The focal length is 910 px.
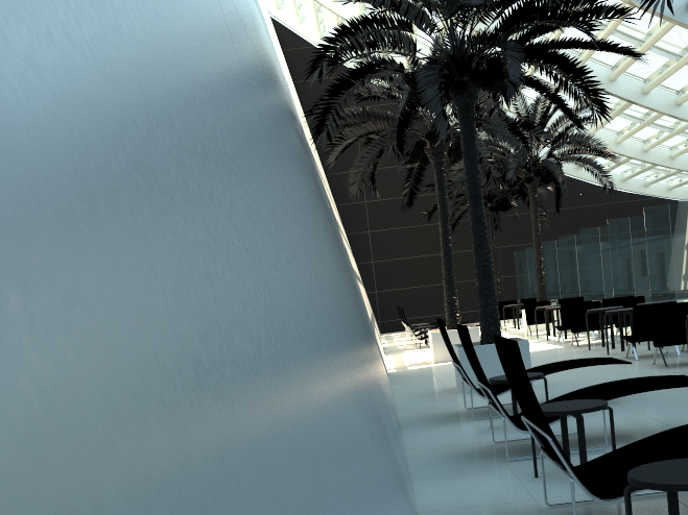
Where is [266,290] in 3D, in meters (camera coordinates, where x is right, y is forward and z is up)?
(-0.16, 1.89, -0.07)

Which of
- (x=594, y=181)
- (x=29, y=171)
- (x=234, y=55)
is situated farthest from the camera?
(x=594, y=181)

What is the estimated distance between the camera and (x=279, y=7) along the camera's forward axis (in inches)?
1493

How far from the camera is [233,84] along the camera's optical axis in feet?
10.1

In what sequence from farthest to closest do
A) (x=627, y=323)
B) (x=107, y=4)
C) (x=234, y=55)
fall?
(x=627, y=323)
(x=234, y=55)
(x=107, y=4)

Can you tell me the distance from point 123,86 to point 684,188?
127 feet

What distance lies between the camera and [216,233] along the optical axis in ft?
4.86

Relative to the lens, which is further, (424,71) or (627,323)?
(627,323)

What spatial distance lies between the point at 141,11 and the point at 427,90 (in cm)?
1074

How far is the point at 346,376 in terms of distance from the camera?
3521mm

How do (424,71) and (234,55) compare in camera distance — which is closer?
(234,55)

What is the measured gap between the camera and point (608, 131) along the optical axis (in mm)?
31886

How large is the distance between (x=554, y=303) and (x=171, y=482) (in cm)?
2969

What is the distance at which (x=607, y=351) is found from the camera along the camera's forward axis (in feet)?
52.5

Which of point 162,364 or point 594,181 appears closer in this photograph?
point 162,364

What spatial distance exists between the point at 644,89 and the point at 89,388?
26195 millimetres

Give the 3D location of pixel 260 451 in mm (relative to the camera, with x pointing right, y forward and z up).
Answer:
(-107, 1143, -247)

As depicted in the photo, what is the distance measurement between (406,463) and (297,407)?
6.33 m

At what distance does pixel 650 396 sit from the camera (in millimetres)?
10098

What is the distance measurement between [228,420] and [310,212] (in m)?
5.05

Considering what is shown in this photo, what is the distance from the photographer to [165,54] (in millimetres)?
1667

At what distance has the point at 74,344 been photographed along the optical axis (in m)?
0.62

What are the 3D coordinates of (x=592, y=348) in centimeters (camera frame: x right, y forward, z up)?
(489, 1770, -178)
